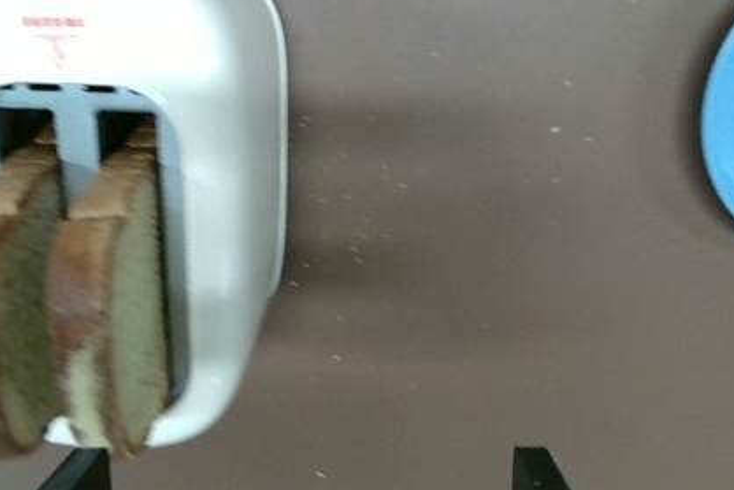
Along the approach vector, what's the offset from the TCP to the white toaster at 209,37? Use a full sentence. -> Counting only the direction the gripper points, the white toaster at 209,37 is ahead of the jaw tips by 0.106 m.
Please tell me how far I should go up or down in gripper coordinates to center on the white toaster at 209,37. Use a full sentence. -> The TCP, moving up or down in the gripper frame to center on the white toaster at 209,37, needs to go 0.117 m up.
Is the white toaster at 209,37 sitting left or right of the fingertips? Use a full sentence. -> With respect to the fingers, the white toaster at 209,37 is located on the left.
